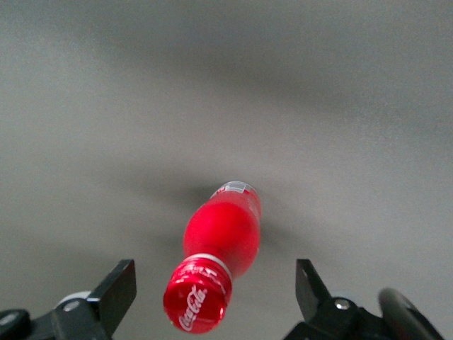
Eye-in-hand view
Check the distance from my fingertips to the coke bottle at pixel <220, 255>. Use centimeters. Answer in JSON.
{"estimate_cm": 2.2}
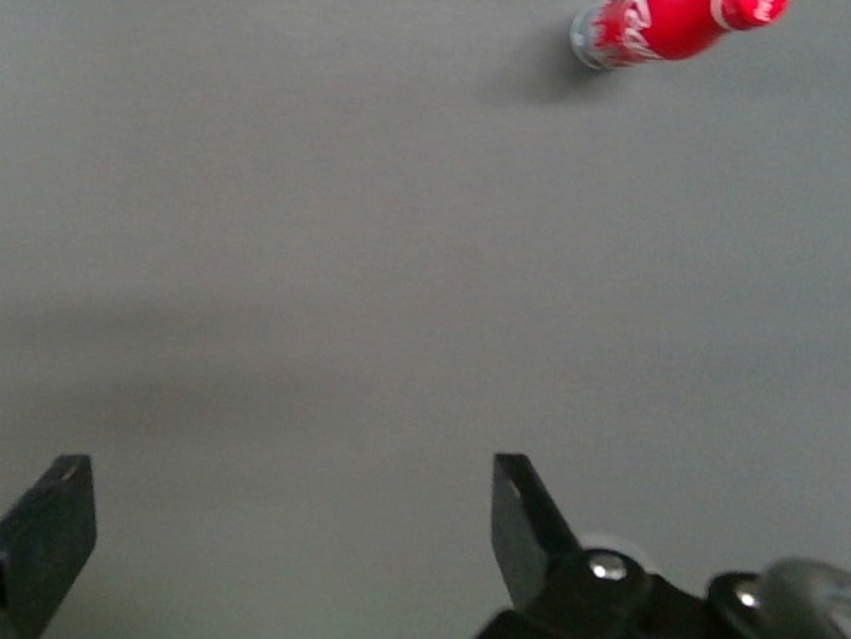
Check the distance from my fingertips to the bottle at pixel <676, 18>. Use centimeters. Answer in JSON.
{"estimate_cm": 36.7}
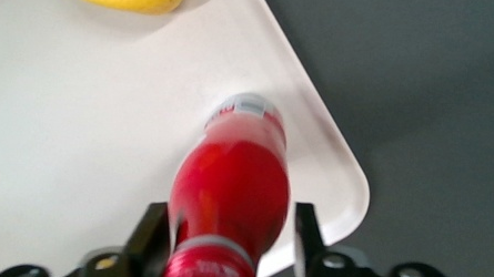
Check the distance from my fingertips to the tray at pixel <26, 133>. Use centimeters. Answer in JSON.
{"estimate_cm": 19.8}
